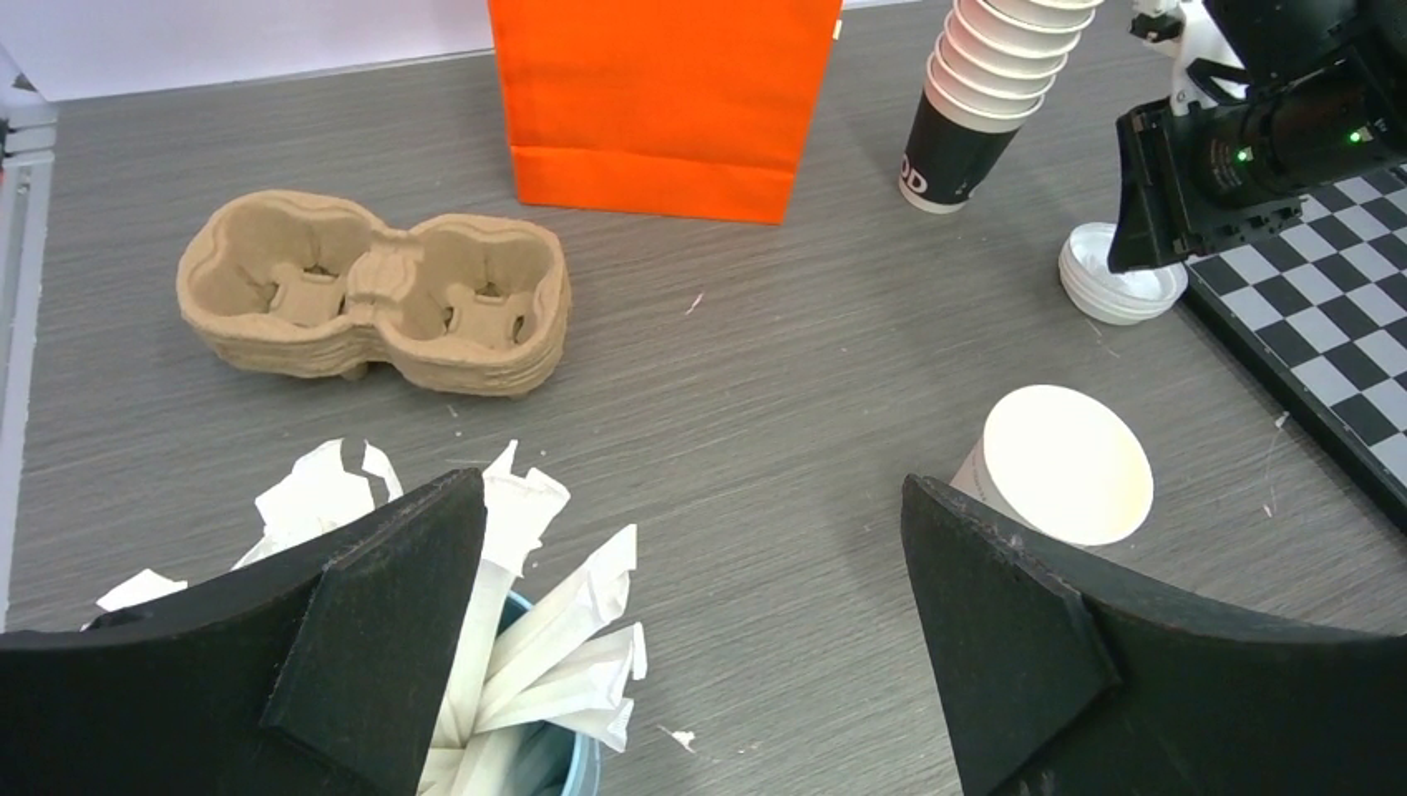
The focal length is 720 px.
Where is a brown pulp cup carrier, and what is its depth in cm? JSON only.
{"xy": [319, 291], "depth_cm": 45.1}
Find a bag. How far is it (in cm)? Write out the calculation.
Location: (661, 92)
Opposite edges: (506, 111), (812, 111)
Size in pixels = 812 - 506 = 306 px
True size ≈ 20.9 cm
Distance = focal length * true size / size in pixels = 720 * 20.9 / 306 = 49.2 cm
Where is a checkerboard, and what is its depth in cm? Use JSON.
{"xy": [1296, 297], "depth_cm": 56.4}
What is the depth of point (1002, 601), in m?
0.101
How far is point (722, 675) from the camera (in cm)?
39.7
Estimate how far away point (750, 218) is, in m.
0.572
